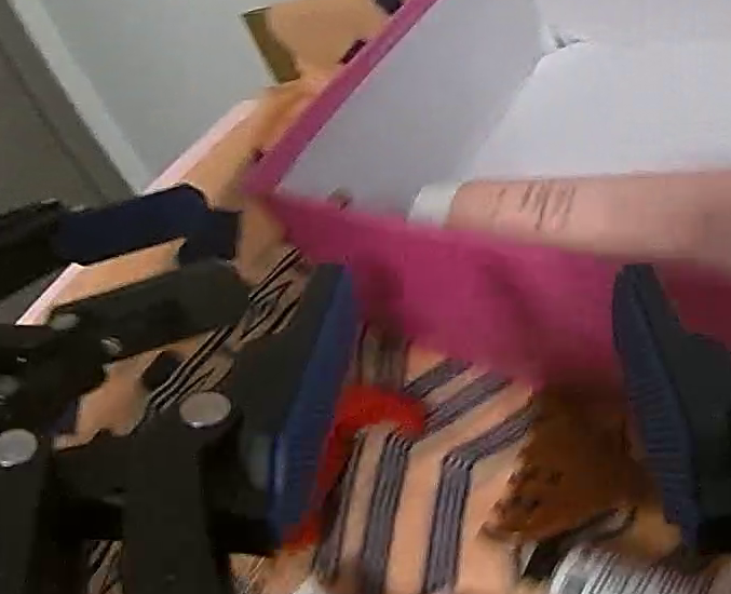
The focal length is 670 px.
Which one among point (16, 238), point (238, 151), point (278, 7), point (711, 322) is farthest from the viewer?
point (278, 7)

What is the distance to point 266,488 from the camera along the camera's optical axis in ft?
0.267

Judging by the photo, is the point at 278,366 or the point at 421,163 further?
the point at 421,163

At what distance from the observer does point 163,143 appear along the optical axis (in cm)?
128.9

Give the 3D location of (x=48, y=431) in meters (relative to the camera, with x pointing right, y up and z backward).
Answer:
(-0.075, -0.036, -0.144)

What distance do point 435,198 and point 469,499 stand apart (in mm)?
157

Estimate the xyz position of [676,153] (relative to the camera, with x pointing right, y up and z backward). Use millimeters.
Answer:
(157, 68, -304)

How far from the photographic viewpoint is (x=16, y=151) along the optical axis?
1317 mm

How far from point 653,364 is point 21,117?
150.7 cm

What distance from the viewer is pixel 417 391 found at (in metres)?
0.307

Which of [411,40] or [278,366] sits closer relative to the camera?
[278,366]

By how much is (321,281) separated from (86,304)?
78 millimetres

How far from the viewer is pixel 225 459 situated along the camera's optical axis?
84mm

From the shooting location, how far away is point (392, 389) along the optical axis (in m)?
0.314

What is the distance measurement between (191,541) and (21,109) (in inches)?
58.94

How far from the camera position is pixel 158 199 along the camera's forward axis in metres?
0.229

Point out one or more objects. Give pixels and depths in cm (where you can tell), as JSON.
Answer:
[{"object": "pale pink tube", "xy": [617, 208], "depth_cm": 27.8}, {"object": "open pink box", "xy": [725, 333]}]

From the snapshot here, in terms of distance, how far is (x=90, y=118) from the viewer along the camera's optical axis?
4.633 feet
